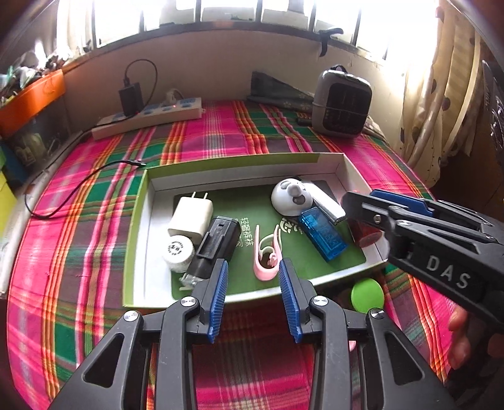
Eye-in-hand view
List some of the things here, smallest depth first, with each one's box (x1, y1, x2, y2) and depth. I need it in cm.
- green round lid: [351, 278, 384, 313]; 12.1 cm
- pink plastic clip: [253, 225, 282, 281]; 14.2 cm
- white round bottle cap: [163, 235, 195, 273]; 14.4 cm
- black plastic device: [186, 216, 241, 279]; 15.1 cm
- white power adapter: [168, 192, 213, 245]; 16.4 cm
- blue transparent plastic box: [299, 207, 347, 261]; 17.0 cm
- white spherical device: [271, 178, 313, 217]; 19.1 cm
- green cardboard box: [123, 153, 388, 308]; 21.8 cm
- gray portable heater: [312, 65, 372, 138]; 28.3 cm
- black plastic device: [119, 82, 144, 117]; 28.4 cm
- white power strip: [91, 97, 204, 140]; 32.7 cm

